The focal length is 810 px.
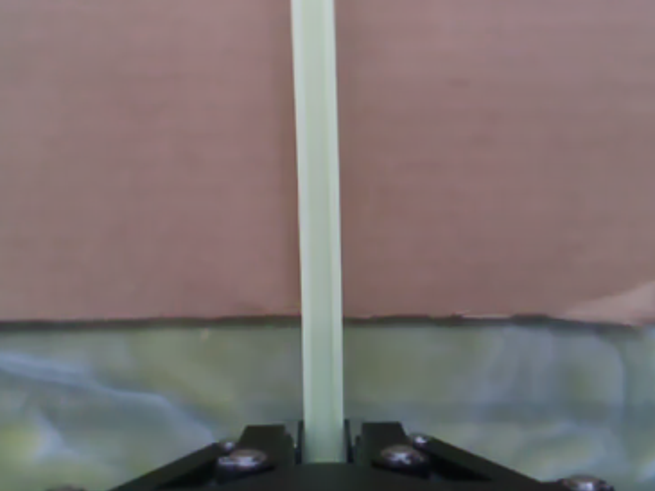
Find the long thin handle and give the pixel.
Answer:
(318,167)

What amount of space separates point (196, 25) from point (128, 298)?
0.082 m

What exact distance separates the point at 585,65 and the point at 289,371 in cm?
13.2

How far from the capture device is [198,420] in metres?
0.273

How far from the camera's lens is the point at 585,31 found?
0.214 metres

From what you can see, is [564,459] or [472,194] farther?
[564,459]

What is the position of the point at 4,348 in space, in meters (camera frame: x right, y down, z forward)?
(-0.101, 0.032, 0.257)

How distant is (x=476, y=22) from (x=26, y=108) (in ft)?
0.396

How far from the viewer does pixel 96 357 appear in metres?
0.260

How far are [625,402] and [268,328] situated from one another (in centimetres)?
12.5

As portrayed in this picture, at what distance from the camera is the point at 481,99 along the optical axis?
0.720 feet

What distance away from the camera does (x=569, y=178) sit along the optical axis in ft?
0.754

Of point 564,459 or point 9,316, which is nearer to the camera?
point 9,316

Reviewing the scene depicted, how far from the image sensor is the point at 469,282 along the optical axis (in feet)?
0.794

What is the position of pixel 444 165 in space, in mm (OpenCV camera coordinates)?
(33, -22, 227)

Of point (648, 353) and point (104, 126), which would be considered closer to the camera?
point (104, 126)

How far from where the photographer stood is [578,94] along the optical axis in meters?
0.220

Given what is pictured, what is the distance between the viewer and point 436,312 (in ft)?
0.807
